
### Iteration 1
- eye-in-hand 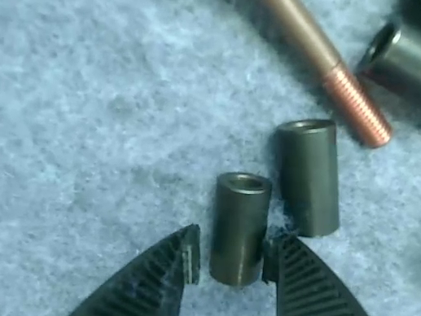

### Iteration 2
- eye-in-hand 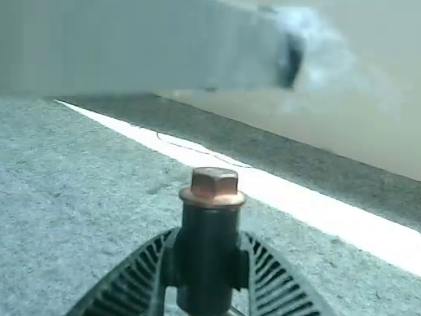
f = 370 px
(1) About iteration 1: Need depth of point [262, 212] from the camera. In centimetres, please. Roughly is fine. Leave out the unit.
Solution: 11
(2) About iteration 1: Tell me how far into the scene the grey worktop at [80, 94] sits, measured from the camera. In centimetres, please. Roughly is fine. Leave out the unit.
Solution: 12
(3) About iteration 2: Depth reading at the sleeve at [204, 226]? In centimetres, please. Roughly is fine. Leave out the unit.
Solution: 11
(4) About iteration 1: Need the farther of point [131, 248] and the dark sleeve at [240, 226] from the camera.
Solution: point [131, 248]
